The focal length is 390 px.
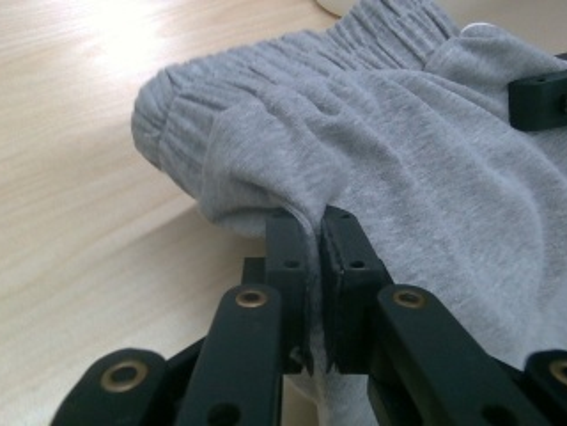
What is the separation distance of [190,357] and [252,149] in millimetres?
53

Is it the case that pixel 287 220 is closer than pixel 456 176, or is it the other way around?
pixel 287 220

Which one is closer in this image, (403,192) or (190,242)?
(403,192)

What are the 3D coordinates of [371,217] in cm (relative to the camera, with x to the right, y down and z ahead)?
(2.4, 0.1, 10.6)

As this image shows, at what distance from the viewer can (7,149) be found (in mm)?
190

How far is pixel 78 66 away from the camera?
0.229m

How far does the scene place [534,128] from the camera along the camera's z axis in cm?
17.2

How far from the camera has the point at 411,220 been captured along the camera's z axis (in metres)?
0.109

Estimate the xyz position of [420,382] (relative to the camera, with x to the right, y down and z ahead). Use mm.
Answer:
(19, 24, 54)

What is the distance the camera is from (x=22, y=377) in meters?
0.143

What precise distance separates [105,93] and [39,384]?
6.23 inches

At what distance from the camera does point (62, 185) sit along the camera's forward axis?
18.7 centimetres

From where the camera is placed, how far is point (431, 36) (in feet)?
0.560

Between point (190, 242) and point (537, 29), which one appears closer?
point (190, 242)

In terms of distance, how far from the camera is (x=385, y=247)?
0.334 feet

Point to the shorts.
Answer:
(447, 203)

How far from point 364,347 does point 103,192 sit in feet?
0.522

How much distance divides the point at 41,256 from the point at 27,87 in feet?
0.352
